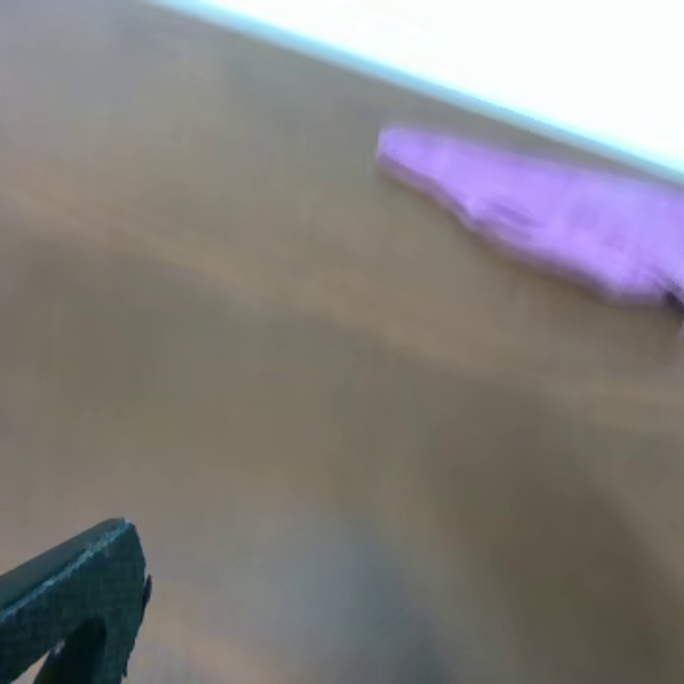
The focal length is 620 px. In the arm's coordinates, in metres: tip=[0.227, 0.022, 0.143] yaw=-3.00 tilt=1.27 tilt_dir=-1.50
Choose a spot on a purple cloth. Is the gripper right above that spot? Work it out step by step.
Purple cloth: at (618, 230)
Spot straight below the gripper: below the image
Gap right in the image ≈ 0.172 m
Gap up in the image ≈ 0.359 m
Image right, in the arm's axes = (cos(yaw), sin(yaw)) = (cos(-3.00), sin(-3.00)) = (-0.990, -0.141)
Image up, in the arm's axes = (-sin(yaw), cos(yaw)) = (0.141, -0.990)
Move = gap right · image right + gap up · image up = 0.172 · (-0.990, -0.141) + 0.359 · (0.141, -0.990) = (-0.120, -0.380) m
Goal = tip + move = (0.227, 0.022) + (-0.120, -0.380) = (0.107, -0.358) m
Distance to move = √((-0.120)² + (-0.380)²) = 0.398 m
Lined up (within 0.02 m)? 0.398 ≥ 0.02, so no
